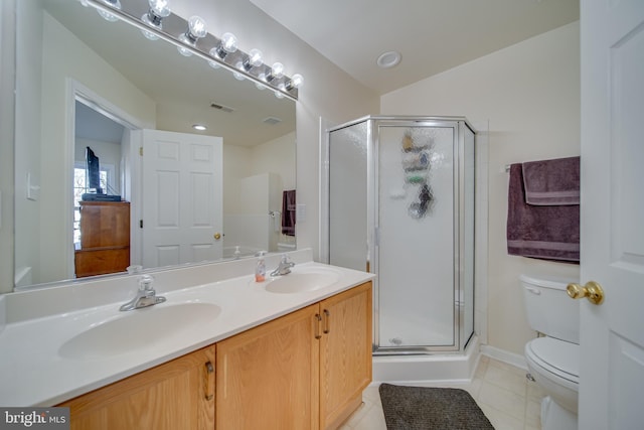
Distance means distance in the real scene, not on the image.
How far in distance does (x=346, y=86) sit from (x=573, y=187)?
1.84 meters

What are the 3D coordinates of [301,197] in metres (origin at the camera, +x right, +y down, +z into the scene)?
(-0.16, -0.13, 1.75)

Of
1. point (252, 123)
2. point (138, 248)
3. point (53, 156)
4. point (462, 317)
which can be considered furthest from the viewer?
point (462, 317)

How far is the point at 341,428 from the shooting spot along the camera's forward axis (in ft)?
4.15

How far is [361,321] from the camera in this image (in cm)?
129

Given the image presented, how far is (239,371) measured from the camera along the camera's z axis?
2.51 feet

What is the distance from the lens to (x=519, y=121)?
1771mm

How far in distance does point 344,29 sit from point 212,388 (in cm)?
215

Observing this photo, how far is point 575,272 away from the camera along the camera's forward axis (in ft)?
5.05

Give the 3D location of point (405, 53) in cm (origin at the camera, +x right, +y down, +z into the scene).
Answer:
(68, -132, 188)

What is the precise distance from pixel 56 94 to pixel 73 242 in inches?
21.8

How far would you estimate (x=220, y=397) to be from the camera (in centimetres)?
71

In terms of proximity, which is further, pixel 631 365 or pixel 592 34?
pixel 592 34

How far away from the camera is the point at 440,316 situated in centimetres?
186

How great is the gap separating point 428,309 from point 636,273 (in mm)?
1521

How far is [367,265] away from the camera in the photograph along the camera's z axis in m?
1.77

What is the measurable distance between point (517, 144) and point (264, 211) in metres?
1.99

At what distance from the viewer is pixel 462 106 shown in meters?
2.04

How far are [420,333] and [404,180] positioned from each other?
1256mm

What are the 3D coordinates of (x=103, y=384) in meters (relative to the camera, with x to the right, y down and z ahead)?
(-0.49, 0.38, 0.51)

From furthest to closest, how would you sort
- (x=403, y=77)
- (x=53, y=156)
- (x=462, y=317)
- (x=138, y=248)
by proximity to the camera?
1. (x=403, y=77)
2. (x=462, y=317)
3. (x=138, y=248)
4. (x=53, y=156)

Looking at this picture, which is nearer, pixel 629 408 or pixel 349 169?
pixel 629 408

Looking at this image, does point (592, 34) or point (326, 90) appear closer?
point (592, 34)
